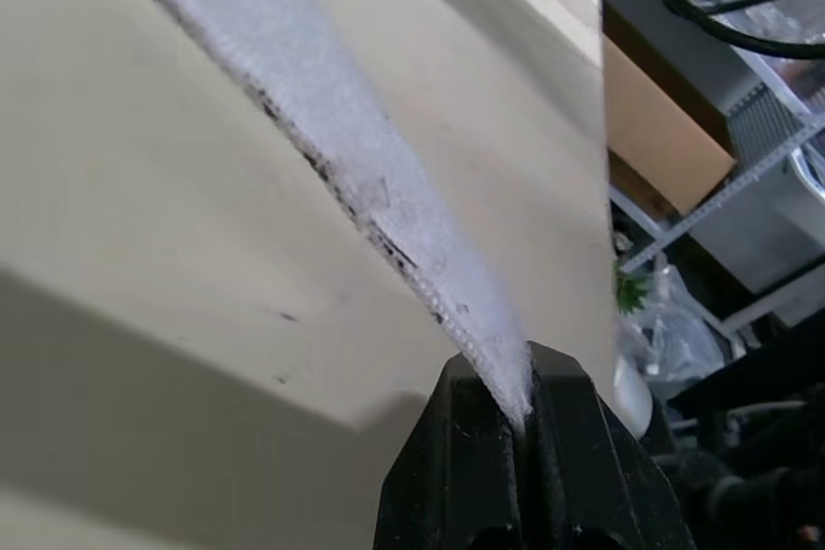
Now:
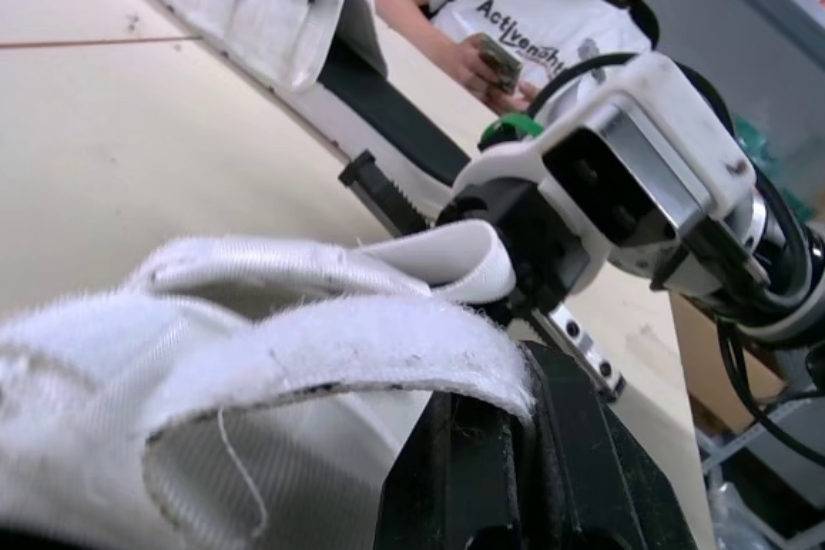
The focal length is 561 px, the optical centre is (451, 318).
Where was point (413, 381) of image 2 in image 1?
moved
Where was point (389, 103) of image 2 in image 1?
out of view
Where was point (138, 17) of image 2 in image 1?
out of view
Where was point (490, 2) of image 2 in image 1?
out of view
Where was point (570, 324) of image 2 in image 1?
out of view
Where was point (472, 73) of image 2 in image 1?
out of view
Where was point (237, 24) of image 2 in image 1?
out of view
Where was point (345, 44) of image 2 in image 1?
out of view
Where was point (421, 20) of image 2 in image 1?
out of view
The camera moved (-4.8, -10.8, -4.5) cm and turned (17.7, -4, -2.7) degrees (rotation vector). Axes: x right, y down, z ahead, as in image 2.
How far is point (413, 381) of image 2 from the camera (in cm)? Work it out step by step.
Match in image 1: it moved, so can't triangulate
Estimated depth ≈ 6.7 cm
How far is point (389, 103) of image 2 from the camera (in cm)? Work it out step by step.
Match in image 1: out of view, so can't triangulate
Estimated depth ≈ 35.8 cm
